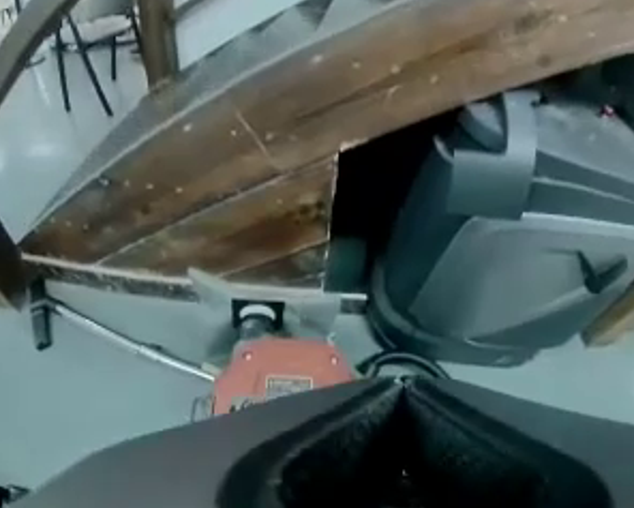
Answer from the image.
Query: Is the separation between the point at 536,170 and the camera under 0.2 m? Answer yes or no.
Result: no
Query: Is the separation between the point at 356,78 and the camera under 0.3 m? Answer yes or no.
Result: no
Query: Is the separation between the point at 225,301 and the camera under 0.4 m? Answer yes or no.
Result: no
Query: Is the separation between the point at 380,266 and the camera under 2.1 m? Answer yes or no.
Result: yes
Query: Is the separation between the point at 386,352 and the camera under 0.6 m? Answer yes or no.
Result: no
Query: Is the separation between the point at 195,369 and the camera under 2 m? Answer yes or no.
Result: yes
